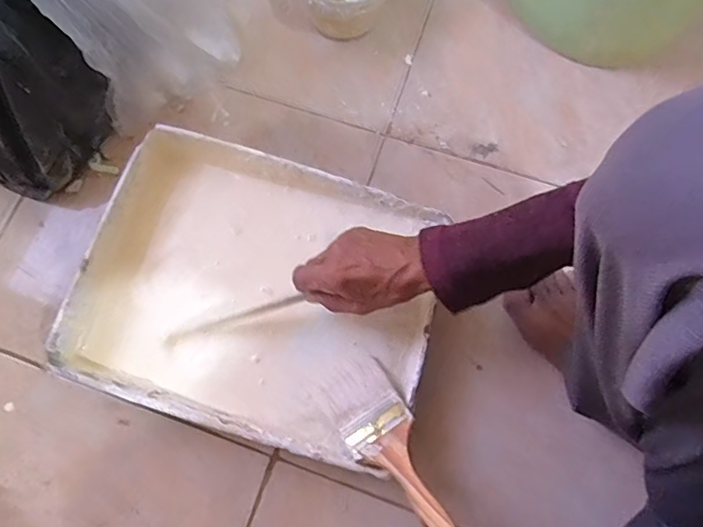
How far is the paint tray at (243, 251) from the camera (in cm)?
54.4
